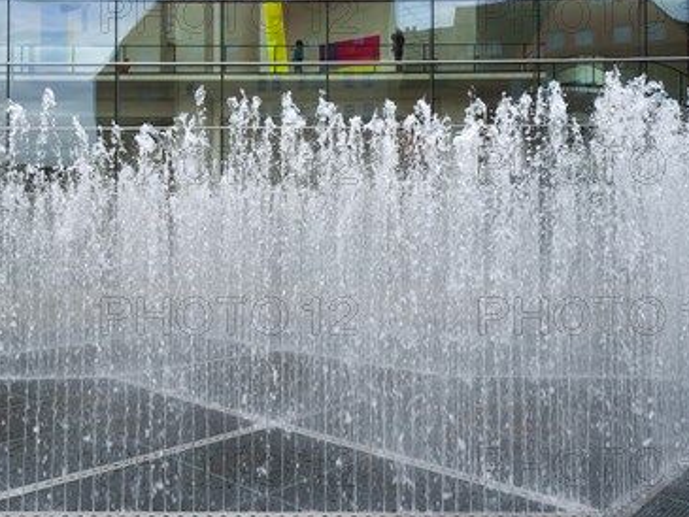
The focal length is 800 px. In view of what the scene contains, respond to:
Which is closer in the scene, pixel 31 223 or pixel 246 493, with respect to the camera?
pixel 246 493

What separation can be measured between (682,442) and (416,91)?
10.5 meters

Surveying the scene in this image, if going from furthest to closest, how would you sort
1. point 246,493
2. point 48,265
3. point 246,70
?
1. point 246,70
2. point 48,265
3. point 246,493

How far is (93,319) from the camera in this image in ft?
37.6

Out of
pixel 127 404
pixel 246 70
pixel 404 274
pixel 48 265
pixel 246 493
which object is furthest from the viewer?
pixel 246 70

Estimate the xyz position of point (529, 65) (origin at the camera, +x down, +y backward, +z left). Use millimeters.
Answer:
(-3719, -15451, -3535)

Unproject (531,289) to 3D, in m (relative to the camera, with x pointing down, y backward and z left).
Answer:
(0.38, -10.35, -2.35)

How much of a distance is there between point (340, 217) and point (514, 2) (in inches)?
304

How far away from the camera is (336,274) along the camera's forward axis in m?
9.46

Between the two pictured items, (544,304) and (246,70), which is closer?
(544,304)

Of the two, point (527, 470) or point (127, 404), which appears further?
point (127, 404)

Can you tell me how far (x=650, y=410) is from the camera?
6.62m

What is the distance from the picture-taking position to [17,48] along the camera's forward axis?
582 inches

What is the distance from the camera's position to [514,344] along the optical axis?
918 centimetres

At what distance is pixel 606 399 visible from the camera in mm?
7275

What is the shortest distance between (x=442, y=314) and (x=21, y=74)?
34.2ft

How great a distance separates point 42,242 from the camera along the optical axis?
1276 centimetres

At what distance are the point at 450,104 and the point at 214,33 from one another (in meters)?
4.82

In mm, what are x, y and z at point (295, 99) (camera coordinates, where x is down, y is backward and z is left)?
(-3128, -15491, 963)

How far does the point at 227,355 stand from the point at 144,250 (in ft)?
9.26

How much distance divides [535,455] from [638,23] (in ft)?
39.5

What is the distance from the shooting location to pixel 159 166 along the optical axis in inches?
599

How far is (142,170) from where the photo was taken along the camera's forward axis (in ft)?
48.3
